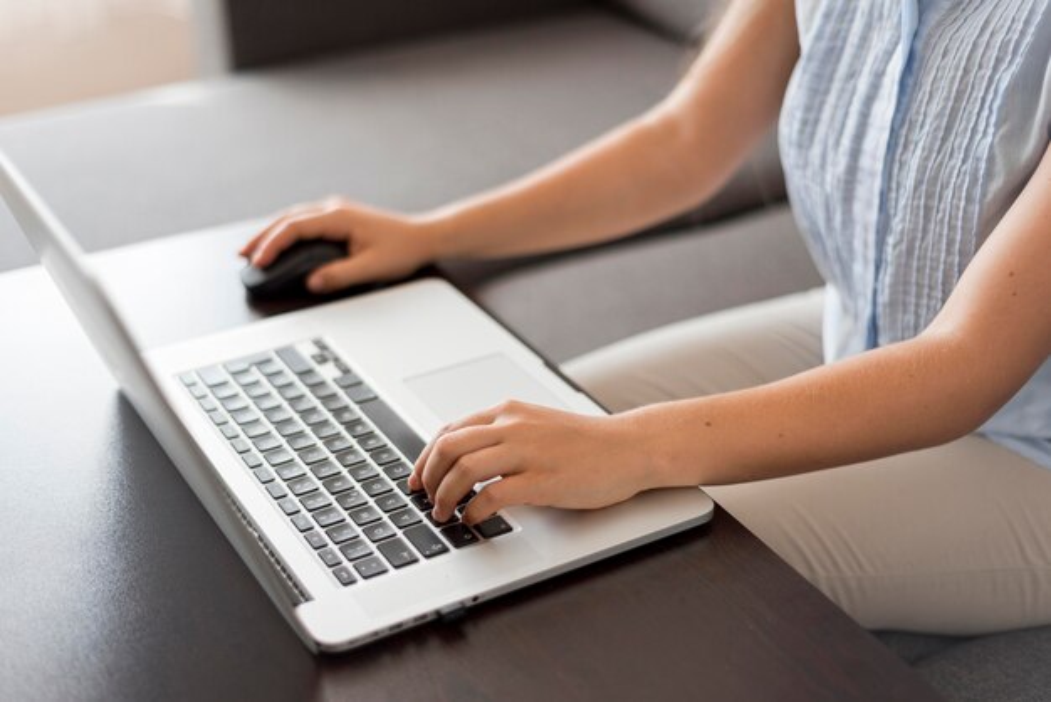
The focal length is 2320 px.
Please estimate the real-world length of the touchpad, taking its longest visible dimension.
0.10 m
What is the depth value of the touchpad?
1.71 m
